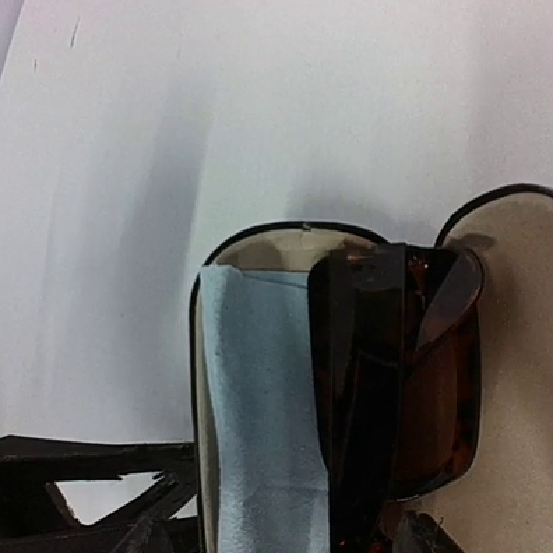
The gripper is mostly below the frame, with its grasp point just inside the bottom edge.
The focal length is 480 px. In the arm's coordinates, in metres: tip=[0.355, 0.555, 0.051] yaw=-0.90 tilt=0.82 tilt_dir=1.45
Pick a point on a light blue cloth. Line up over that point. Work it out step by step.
Light blue cloth: pixel (274, 483)
Going straight down, the gripper lands at: (324, 518)
Error right in the image ≈ -0.008 m
Error up in the image ≈ 0.009 m
Image right, in the arm's axes = (cos(yaw), sin(yaw)) = (cos(-0.90), sin(-0.90)) = (0.622, -0.783)
Image up, in the arm's axes = (-sin(yaw), cos(yaw)) = (0.783, 0.622)
Move = error right × image right + error up × image up = -0.008 × (0.622, -0.783) + 0.009 × (0.783, 0.622) = (0.002, 0.012) m
New position = tip + move = (0.355, 0.555) + (0.002, 0.012) = (0.357, 0.567) m
Distance to move = √(0.002² + 0.012²) = 0.012 m
Lined up already (within 0.02 m)? 0.012 < 0.02, so yes
